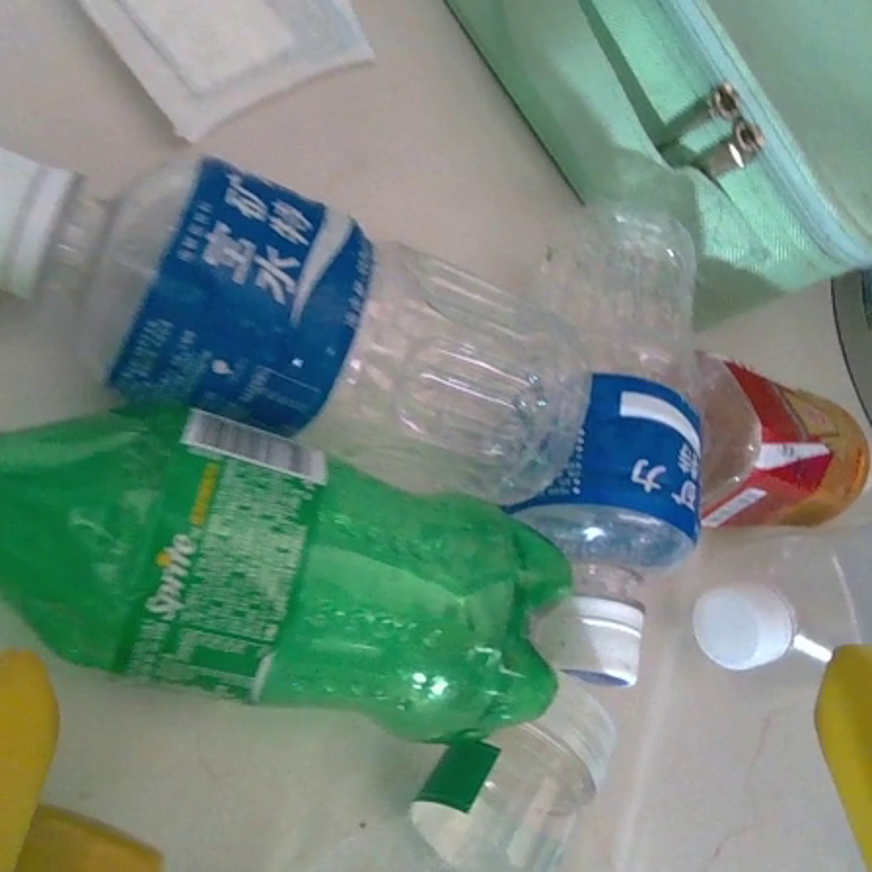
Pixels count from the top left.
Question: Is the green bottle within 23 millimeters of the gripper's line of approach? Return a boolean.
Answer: False

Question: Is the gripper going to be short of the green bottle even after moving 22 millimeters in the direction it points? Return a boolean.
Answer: True

